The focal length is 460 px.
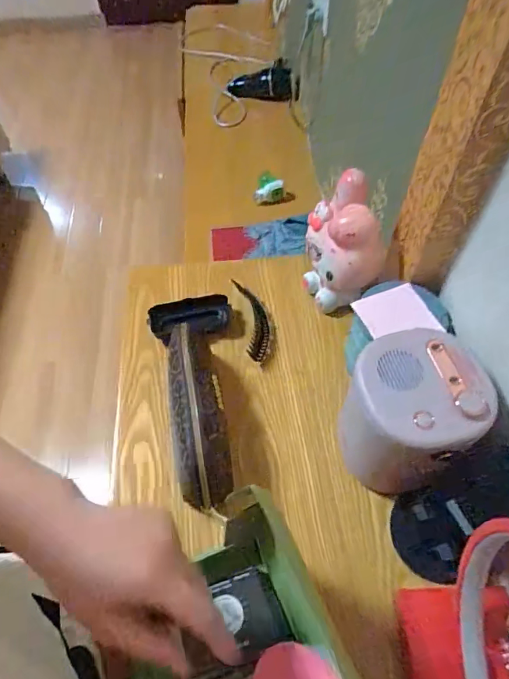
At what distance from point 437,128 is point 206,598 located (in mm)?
451

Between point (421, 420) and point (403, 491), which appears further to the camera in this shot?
point (403, 491)

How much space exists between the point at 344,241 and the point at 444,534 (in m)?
0.33

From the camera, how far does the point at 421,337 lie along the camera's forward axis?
0.44 meters

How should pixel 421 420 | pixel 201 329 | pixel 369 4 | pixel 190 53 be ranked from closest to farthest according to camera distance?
pixel 421 420, pixel 201 329, pixel 369 4, pixel 190 53

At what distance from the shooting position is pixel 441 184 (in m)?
0.45

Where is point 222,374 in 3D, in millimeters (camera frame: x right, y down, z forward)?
(-41, 45, 596)

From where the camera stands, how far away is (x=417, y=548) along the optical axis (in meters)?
0.47

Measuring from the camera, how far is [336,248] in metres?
0.55

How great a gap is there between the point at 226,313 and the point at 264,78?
43.14 inches

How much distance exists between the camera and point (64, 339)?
1745 mm

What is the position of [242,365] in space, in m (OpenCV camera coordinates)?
(-0.016, 0.034, 0.593)

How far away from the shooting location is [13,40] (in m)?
1.87

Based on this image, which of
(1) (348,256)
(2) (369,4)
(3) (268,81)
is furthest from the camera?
(3) (268,81)

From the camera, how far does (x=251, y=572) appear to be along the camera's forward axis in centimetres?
46.5

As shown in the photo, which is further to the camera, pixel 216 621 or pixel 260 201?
pixel 260 201

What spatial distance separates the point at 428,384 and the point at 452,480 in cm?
13.2

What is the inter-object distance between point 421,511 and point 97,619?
1.120 feet

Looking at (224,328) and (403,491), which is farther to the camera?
(224,328)

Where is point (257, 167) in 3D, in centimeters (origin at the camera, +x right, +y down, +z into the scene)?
(1.1, -61.2, 162.5)

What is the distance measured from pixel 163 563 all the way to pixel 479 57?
43.8 cm

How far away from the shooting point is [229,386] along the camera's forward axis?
58.5 centimetres

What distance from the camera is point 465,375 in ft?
1.34
